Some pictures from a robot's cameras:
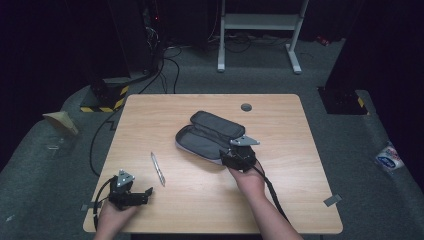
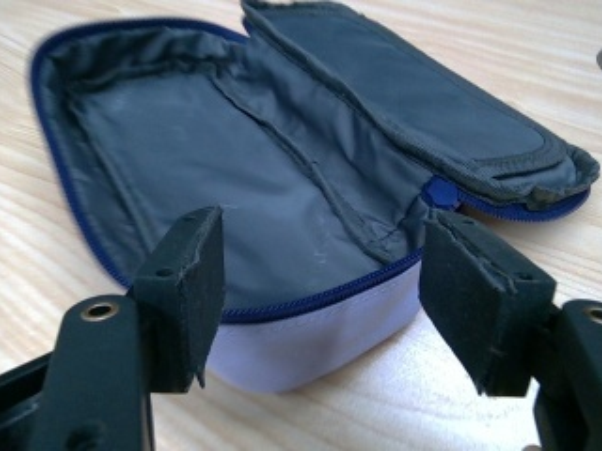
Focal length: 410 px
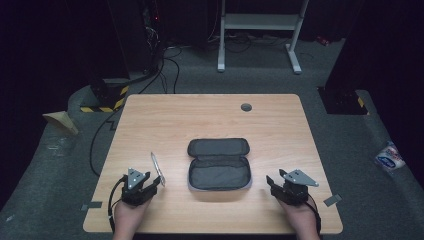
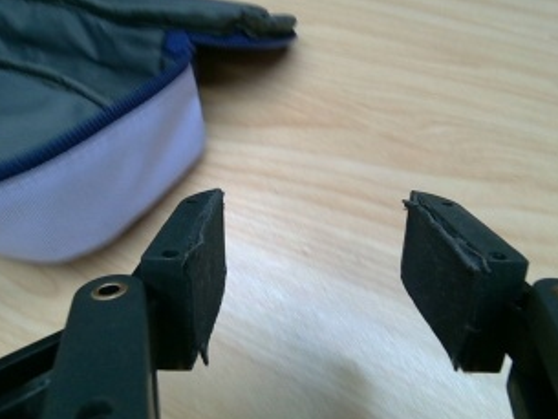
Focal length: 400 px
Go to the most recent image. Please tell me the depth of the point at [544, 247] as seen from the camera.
157 mm
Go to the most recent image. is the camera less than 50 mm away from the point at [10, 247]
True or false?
false
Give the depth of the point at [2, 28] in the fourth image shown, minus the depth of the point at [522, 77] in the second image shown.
-55 mm
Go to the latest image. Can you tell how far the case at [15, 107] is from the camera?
187 mm
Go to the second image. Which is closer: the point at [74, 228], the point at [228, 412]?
the point at [228, 412]
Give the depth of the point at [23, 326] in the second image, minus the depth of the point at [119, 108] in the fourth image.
42 mm
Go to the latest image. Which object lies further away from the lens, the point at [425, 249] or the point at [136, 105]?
the point at [136, 105]
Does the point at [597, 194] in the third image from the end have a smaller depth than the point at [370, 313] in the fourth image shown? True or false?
false
